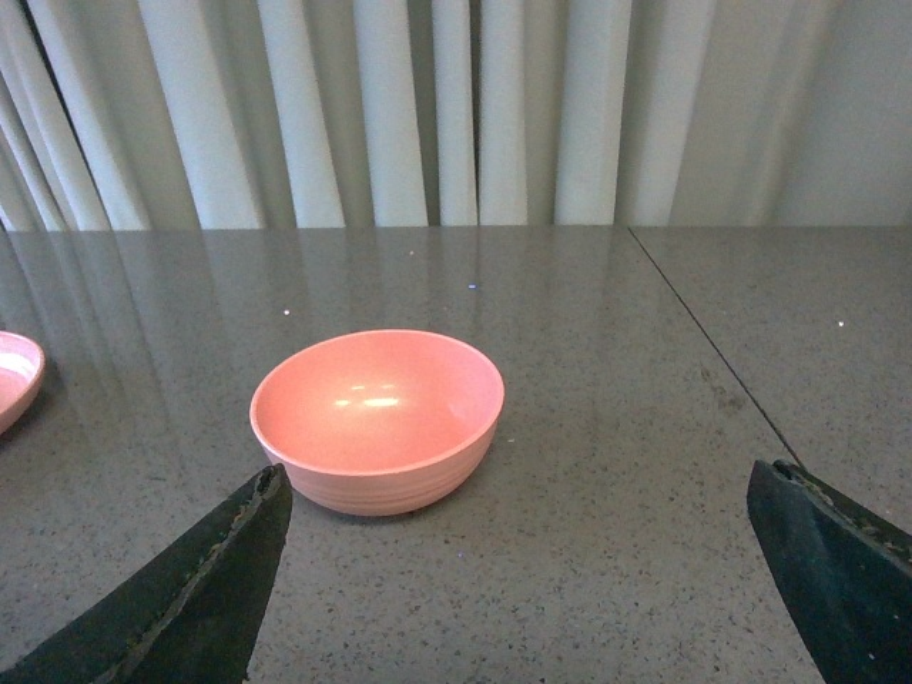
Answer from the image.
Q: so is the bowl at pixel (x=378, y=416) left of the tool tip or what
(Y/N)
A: Y.
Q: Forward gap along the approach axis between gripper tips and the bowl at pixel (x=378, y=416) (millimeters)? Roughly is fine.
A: 219
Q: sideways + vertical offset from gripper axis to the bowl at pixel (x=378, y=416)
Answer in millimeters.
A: left 59 and down 151
